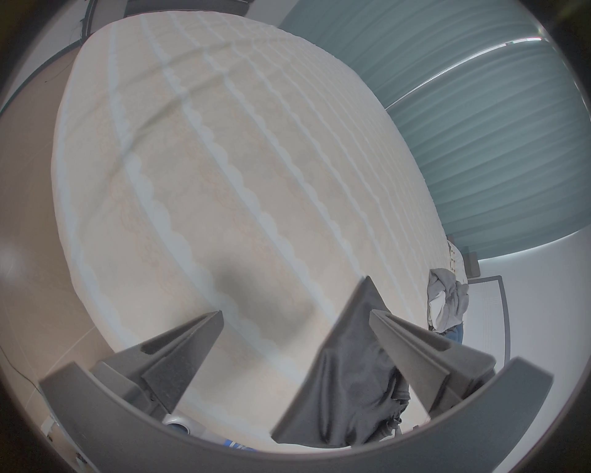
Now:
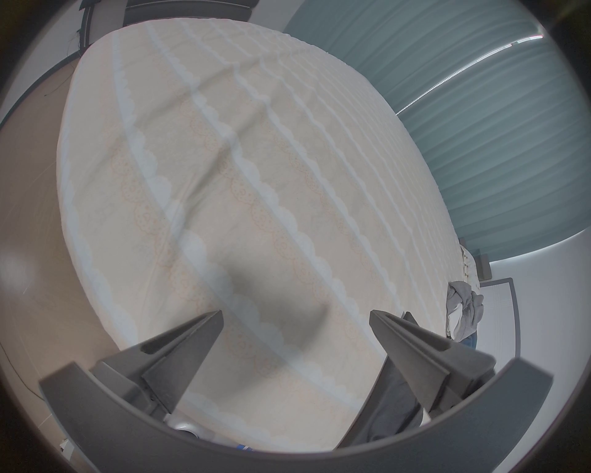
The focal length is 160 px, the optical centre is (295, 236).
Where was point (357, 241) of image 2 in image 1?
[299, 186]
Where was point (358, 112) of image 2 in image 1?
[330, 92]
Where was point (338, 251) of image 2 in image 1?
[270, 189]
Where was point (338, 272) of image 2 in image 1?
[267, 207]
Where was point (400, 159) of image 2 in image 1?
[375, 139]
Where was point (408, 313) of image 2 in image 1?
[369, 279]
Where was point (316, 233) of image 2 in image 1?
[247, 169]
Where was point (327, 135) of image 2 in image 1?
[283, 101]
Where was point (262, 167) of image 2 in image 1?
[205, 116]
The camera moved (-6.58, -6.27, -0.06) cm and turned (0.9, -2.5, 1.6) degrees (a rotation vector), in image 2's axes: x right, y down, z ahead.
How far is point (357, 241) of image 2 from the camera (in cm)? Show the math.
Same point in image 1: (299, 186)
Lens distortion: small
Corrected for the turn = (299, 186) rotated by (-0.9, 2.5, -1.6) degrees = (305, 188)
Shift in y = 188 − 241 = -53 px
Pixels from centre = 188 − 236 = -48 px
Depth = (focal length × move down − pixels from centre × move ahead) / shift = (160 × (-6.27) − (-48) × (-0.06)) / (-53) = (-1003.2 − 2.88) / (-53) = -1006.08 / (-53) = 19.0 cm
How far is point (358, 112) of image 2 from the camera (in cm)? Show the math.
Same point in image 1: (330, 92)
Lens distortion: too large to triangulate
Depth by eye ≈ 33.3 cm
